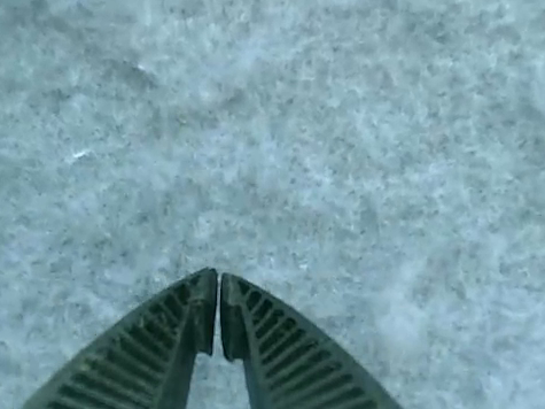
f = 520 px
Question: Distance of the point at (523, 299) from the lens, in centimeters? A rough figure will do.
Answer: 14 cm

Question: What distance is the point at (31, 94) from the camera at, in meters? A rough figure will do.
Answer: 0.14 m

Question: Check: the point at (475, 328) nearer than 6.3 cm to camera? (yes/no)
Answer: no

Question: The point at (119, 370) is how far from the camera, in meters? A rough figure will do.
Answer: 0.09 m

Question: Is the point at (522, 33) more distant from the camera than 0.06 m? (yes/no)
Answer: yes

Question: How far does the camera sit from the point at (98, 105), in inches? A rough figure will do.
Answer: 6 in

